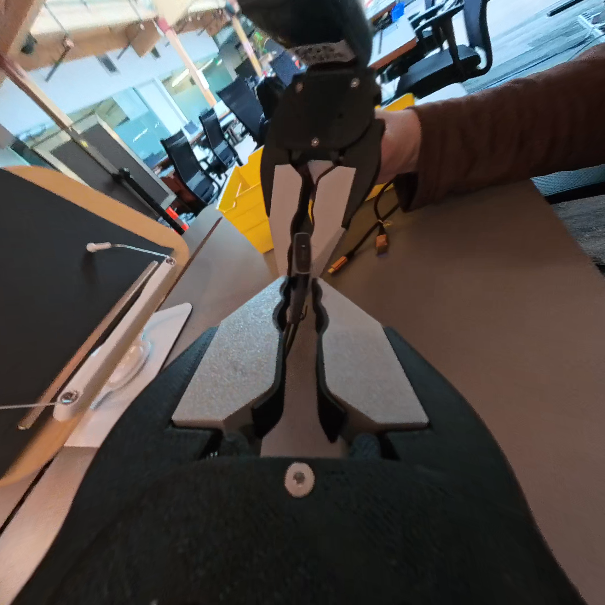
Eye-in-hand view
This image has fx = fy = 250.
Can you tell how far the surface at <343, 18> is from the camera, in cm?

around 12.3 centimeters

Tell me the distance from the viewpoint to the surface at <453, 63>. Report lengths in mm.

around 1481 millimeters

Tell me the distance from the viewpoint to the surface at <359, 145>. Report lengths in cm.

around 17.4 centimeters

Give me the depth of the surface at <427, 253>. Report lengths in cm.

around 26.1 centimeters

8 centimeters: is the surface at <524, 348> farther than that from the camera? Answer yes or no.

yes

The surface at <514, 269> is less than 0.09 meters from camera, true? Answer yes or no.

no

